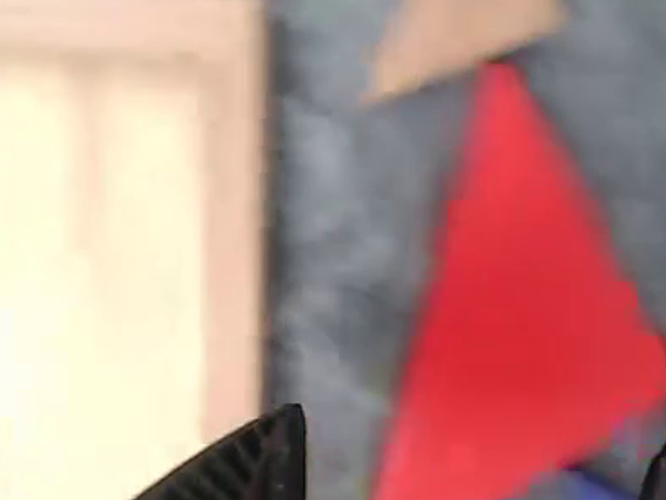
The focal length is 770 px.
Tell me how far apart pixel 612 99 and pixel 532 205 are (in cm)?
2.4

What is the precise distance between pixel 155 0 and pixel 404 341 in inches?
2.92

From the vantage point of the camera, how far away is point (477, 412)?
0.141 metres

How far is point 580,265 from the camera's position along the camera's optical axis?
136 millimetres

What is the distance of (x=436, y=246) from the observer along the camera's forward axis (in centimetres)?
14.3

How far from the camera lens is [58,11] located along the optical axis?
12.9cm

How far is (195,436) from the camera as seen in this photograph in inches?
5.86

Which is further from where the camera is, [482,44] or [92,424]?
[92,424]

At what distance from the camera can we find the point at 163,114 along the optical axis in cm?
13.8

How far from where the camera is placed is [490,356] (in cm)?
13.9

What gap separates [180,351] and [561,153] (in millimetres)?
79

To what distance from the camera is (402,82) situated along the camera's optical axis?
132 millimetres

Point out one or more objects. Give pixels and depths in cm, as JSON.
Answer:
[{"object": "red triangle", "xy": [517, 327], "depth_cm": 13.8}]

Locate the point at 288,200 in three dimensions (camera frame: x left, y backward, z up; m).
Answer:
(0.008, -0.142, 0.009)

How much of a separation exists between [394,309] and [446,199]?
23mm

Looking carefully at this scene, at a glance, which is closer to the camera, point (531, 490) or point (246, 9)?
point (246, 9)

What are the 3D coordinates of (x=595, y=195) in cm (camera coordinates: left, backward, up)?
(-4.8, -14.1, 1.0)
